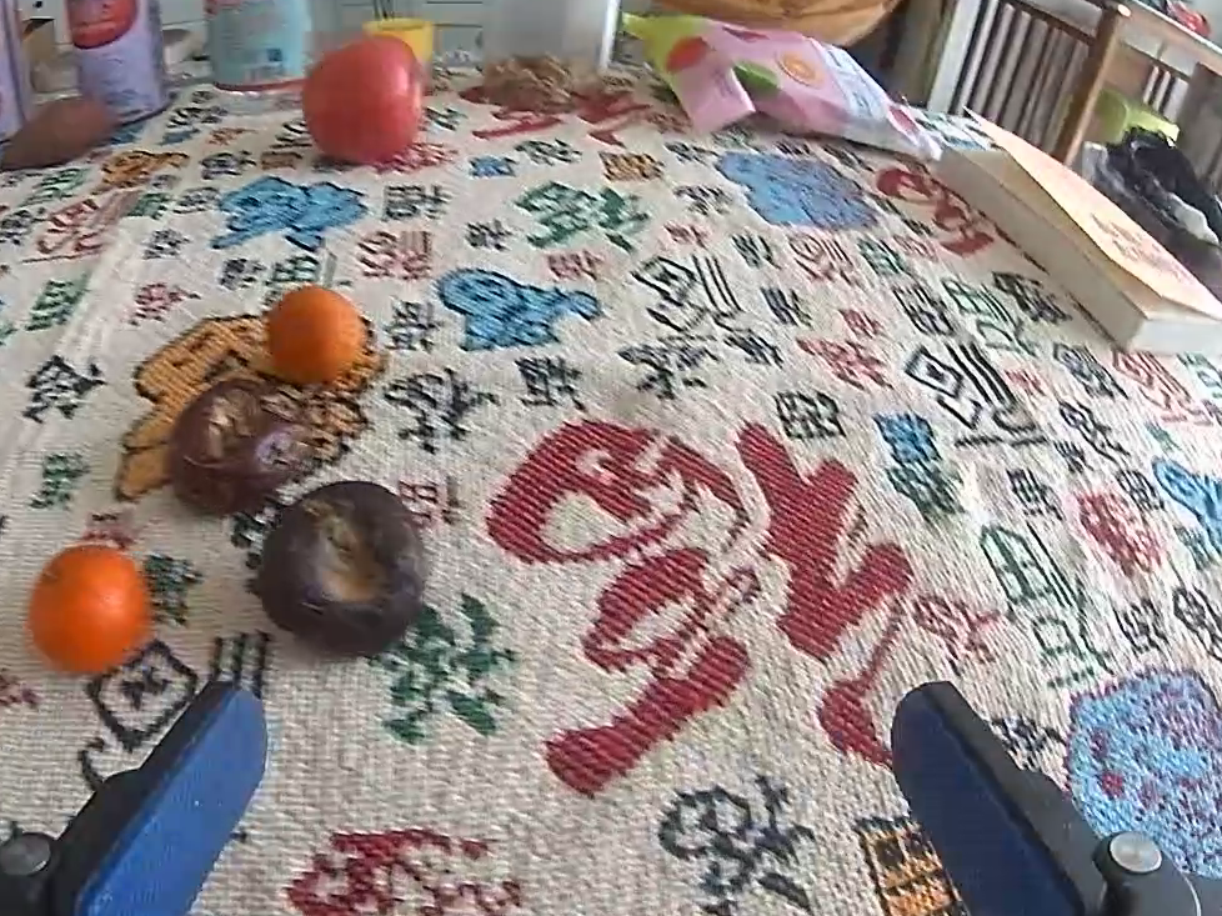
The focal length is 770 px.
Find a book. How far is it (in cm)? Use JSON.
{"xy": [1121, 274], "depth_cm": 33.1}
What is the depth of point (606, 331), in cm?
28.0
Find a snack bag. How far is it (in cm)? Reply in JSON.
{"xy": [725, 70], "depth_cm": 41.0}
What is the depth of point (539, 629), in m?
0.188
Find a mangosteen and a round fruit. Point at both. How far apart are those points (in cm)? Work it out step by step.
Mangosteen: at (344, 567), depth ~ 16.7 cm
Round fruit: at (86, 606), depth ~ 15.0 cm
Difference in the image plane ~ 6.1 cm
Depth difference = 16.7 - 15.0 = 1.7 cm
Total distance = sqrt(difference in the image plane**2 + depth difference**2) = sqrt(6.1**2 + 1.7**2) = 6.3 cm
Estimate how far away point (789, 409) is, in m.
0.257
